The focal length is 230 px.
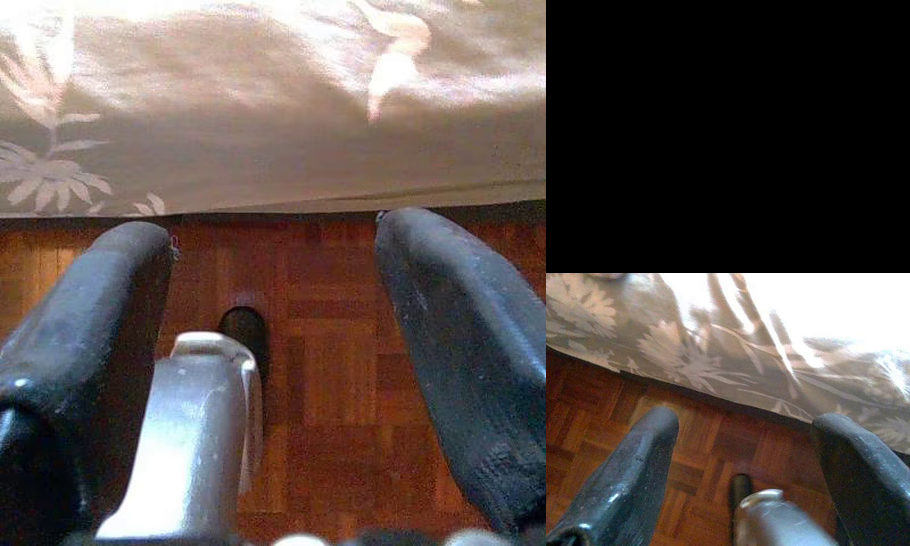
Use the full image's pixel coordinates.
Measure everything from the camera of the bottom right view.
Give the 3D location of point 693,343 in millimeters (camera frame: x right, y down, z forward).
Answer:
(-50, -94, 326)

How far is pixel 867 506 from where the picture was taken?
65 mm

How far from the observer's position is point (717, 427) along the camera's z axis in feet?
2.285

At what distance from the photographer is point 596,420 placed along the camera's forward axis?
729 mm

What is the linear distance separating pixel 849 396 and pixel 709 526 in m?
0.542

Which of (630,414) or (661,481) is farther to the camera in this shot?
(630,414)

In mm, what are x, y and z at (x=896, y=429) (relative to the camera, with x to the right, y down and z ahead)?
(270, 33, 367)

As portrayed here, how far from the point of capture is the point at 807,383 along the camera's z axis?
32.1cm

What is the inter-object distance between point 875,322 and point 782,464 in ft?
1.572

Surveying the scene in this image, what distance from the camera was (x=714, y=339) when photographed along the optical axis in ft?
1.026

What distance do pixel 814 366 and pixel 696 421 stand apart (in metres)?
0.465

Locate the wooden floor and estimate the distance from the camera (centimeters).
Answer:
(597, 426), 72.6 centimeters

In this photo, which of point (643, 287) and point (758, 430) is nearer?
point (643, 287)

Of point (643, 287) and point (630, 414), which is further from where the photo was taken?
point (630, 414)

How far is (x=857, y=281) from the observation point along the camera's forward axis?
0.928 ft

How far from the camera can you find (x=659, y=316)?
31.4 cm

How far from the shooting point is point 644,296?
0.306m

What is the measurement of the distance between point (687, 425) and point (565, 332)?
385mm
